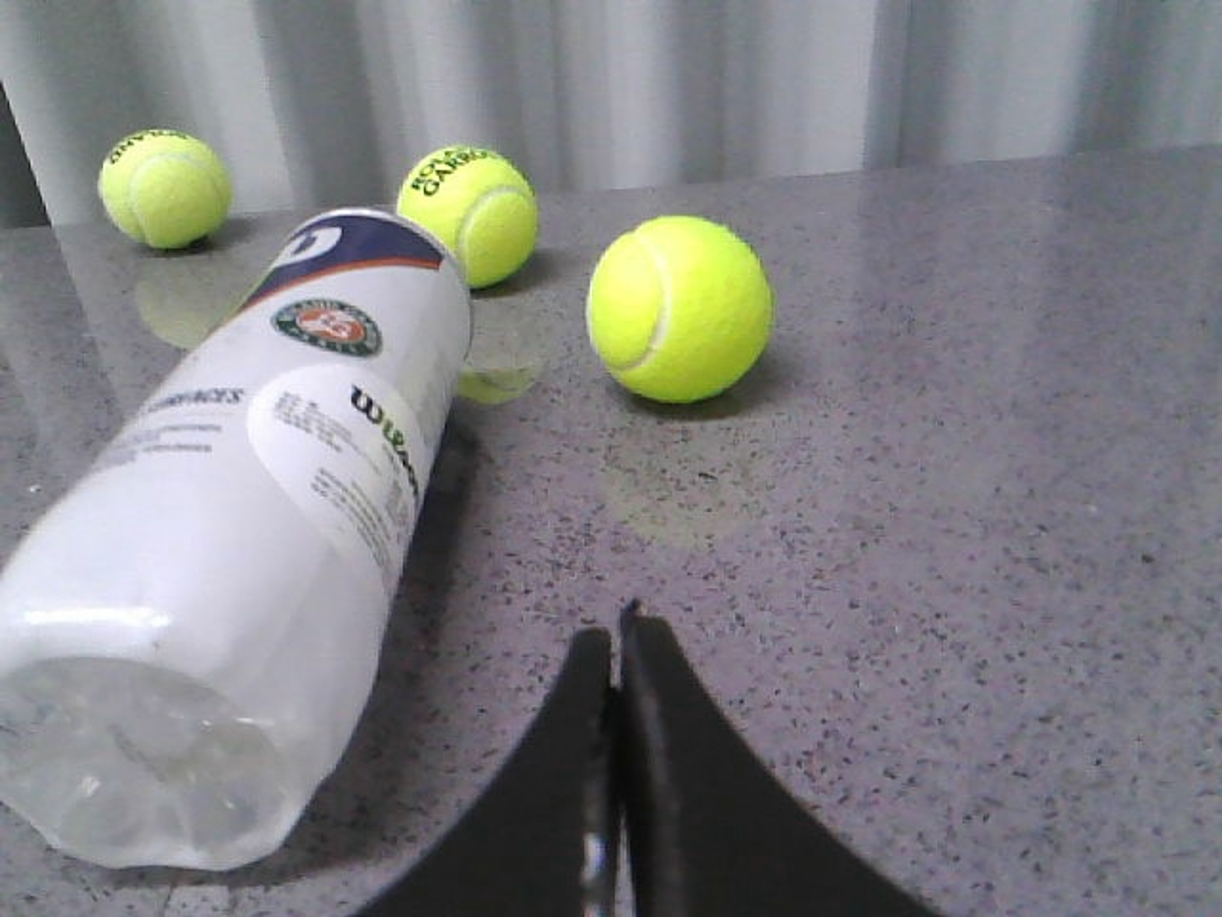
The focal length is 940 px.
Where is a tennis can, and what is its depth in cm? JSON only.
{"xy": [270, 518], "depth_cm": 18.4}
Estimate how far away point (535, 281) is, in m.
0.470
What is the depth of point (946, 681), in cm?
22.3
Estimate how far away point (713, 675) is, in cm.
22.9
